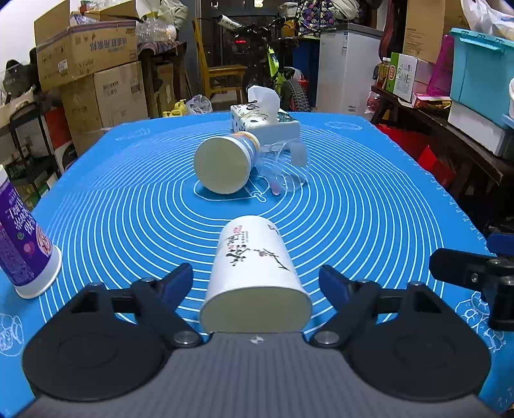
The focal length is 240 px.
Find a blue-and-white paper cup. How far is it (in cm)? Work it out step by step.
Location: (225, 164)
Endpoints: (196, 148), (251, 170)
Apparent size = √((251 − 196)² + (170 − 148)²) = 59 px
Actual size ≈ 6.8 cm
Distance = focal length × actual size / apparent size = 240 × 6.8 / 59 = 27.7 cm
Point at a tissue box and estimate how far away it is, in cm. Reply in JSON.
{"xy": [263, 121], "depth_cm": 35.0}
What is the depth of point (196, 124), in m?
0.495
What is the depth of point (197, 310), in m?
0.172
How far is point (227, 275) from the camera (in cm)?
11.8
